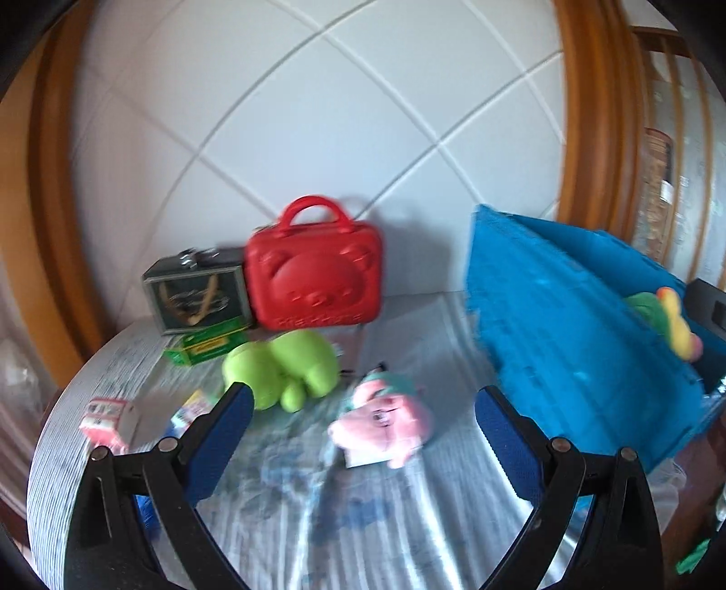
A straight line from the big blue bin at (567, 345) to the red bear case at (316, 282) would be 0.45m long.
The real-world distance between the spot at (364, 299) and the light green plush toy at (284, 366) is approximately 0.24m.
Taking depth into account, the spot at (334, 443) and the pink plush toy at (386, 420) are 0.14m apart.
From the lens, the flat green box at (207, 347) is about 0.53m away.
